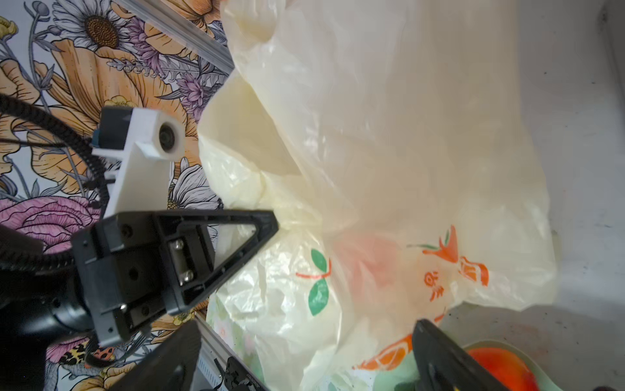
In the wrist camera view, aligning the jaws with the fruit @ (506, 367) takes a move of 169 mm to the right and 105 mm down.
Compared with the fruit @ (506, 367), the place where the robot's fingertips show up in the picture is higher.
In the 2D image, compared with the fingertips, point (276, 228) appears higher.
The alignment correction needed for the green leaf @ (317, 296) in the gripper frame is 9 mm to the right and 30 mm down.
